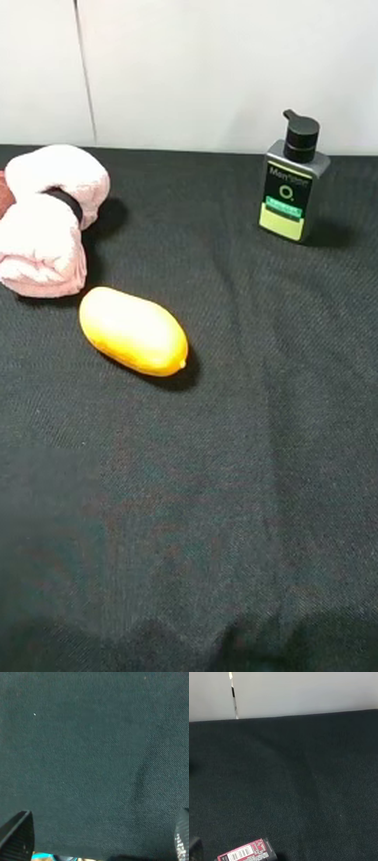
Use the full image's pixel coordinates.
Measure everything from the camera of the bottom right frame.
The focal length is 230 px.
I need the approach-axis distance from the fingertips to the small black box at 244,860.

About 167 millimetres along the axis.

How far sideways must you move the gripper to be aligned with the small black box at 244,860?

67 millimetres to the left.

